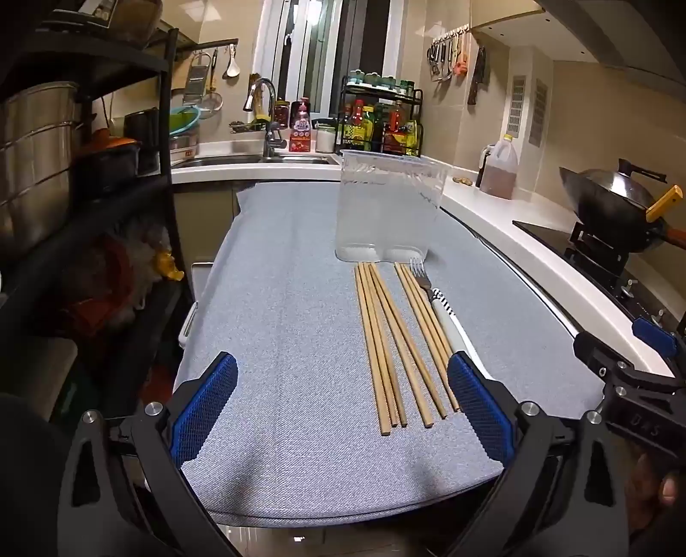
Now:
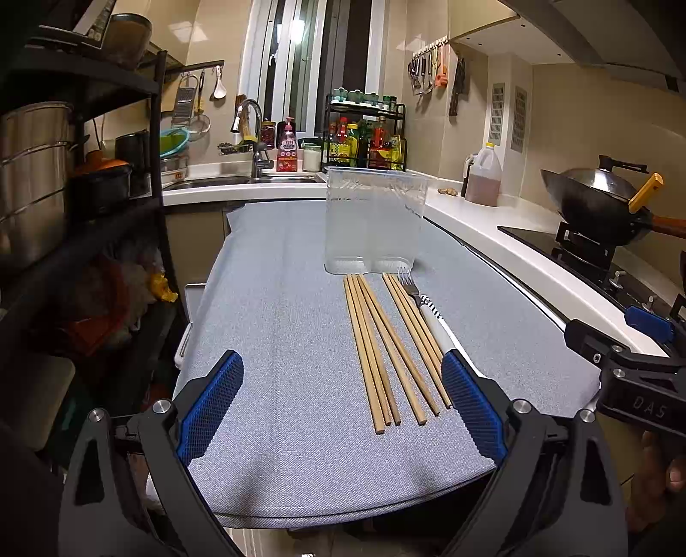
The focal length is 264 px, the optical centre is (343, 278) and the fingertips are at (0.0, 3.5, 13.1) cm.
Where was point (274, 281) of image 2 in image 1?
[282, 267]
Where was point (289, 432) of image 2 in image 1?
[292, 431]
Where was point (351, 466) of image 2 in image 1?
[354, 468]
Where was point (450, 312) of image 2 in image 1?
[462, 309]
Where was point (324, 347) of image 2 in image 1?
[331, 340]
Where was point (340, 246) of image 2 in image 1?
[352, 232]
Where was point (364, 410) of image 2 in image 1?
[370, 409]
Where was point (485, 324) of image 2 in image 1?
[496, 323]
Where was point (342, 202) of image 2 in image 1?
[357, 186]
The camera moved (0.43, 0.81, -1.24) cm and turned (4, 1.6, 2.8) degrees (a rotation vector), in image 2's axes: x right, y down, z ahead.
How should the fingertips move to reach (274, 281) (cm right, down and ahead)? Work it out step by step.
Same point in image 1: (282, 267)
Lens distortion: small
With the camera's turn undone = (282, 267) rotated by (-4, -1.6, -2.8) degrees = (274, 289)
Parallax in y = 289 - 281 = 8 px, too small to triangulate
Depth by eye ≈ 36.0 cm
Right of the camera ≈ -9.6 cm
Down from the camera ≈ 0.4 cm
Offset = (right, down, depth) - fingertips = (-9.6, 0.4, 36.0) - (0.0, 3.5, 13.1) = (-9.6, -3.1, 22.9) cm
Is that point where the fingertips would close? no
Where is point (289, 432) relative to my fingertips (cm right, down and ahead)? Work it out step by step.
Same point in image 1: (292, 431)
Lens distortion: noticeable, but triangulation still works here
With the camera's turn undone = (292, 431) rotated by (-4, -1.6, -2.8) degrees = (290, 460)
Parallax in y = 460 - 432 = 28 px
Pixels from centre = 460 - 278 = 182 px
Depth = (focal length · move down - pixels from centre · move ahead) / parallax = (264 · 0.81 - 182 · (-1.24)) / 28 = (213.84 - (-225.68)) / 28 = 439.52 / 28 = 15.7 cm
Right of the camera ≈ -3.7 cm
Down from the camera ≈ 10.7 cm
Offset = (right, down, depth) - fingertips = (-3.7, 10.7, 15.7) - (0.0, 3.5, 13.1) = (-3.7, 7.2, 2.6) cm
Is that point where the fingertips would close? no
